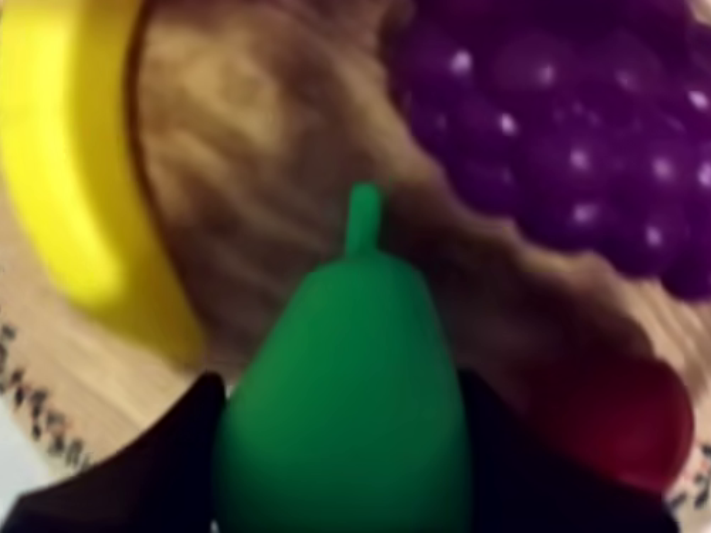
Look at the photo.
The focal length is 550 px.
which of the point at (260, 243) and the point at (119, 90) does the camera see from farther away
It's the point at (260, 243).

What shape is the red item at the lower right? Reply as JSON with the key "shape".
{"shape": "round"}

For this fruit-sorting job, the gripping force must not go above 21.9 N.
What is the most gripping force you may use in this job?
21.9 N

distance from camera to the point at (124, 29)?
It's 4.6 inches away.

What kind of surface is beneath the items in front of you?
The items are on a brown surface that looks like wood, with a dark speckled pattern near its edge.

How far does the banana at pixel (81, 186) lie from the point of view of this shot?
It's 4.6 inches away.

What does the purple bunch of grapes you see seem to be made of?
Shiny plastic

